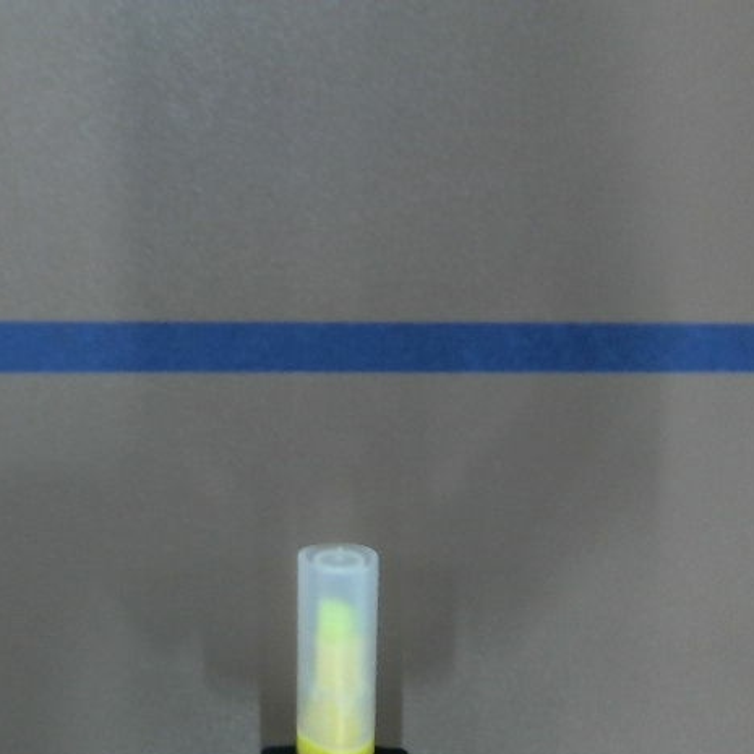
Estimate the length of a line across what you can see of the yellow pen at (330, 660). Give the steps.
Physical size ≈ 1.5 cm
Endpoints: (297, 660), (375, 661)
Size in pixels = √((375 - 297)² + (661 - 660)²) = 78 px
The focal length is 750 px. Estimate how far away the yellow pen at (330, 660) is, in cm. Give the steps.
Distance from the camera = focal length × physical size / size in pixels = 750 × 1.5 / 78 = 14.4 cm
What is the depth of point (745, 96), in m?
0.149
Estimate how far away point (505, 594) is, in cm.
15.9
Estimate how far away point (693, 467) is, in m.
0.157
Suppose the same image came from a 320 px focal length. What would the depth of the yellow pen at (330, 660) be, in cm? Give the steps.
Distance from the camera = focal length × physical size / size in pixels = 320 × 1.5 / 78 = 6.2 cm
